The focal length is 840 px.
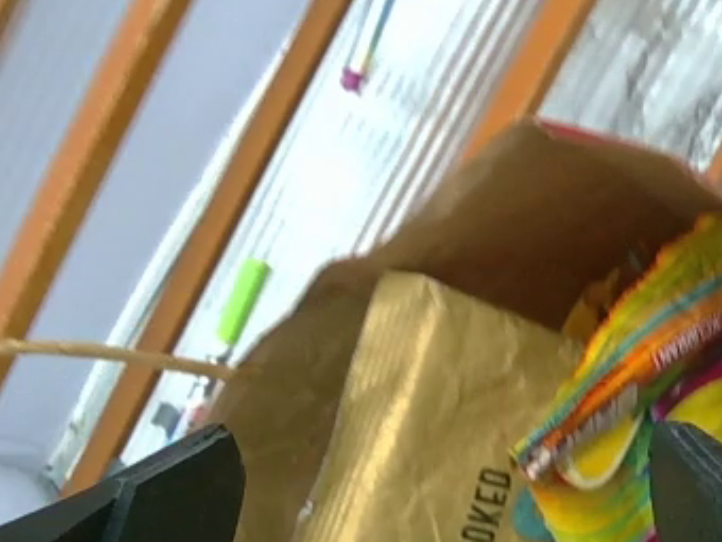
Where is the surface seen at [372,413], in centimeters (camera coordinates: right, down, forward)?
(0.4, 4.4, 25.8)

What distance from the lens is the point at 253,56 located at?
655 millimetres

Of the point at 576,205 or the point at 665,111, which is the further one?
the point at 665,111

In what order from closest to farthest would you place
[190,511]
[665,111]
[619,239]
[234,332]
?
[190,511]
[619,239]
[234,332]
[665,111]

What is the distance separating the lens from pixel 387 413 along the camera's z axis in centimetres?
25.8

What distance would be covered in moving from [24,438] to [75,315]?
0.125 m

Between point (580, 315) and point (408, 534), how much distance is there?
0.402 ft

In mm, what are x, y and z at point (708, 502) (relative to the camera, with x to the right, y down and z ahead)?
(47, 31, 106)

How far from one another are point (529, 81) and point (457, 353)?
0.434 feet

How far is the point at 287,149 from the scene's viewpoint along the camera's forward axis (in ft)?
1.373

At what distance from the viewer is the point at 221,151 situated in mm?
669

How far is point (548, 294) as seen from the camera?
32.6 cm

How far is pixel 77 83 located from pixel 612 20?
1.094 ft

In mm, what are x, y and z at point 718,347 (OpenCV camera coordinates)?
(114, 24, 252)

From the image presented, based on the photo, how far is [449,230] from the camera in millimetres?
250

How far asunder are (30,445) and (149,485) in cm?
68.6

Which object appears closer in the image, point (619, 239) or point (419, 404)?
point (419, 404)

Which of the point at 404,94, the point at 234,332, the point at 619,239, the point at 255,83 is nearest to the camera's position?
the point at 619,239

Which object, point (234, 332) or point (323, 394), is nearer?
point (323, 394)

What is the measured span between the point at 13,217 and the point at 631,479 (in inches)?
8.62

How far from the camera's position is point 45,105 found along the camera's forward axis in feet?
0.985

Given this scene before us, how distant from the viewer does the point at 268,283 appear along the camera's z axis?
1.324 feet

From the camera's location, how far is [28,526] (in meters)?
0.099
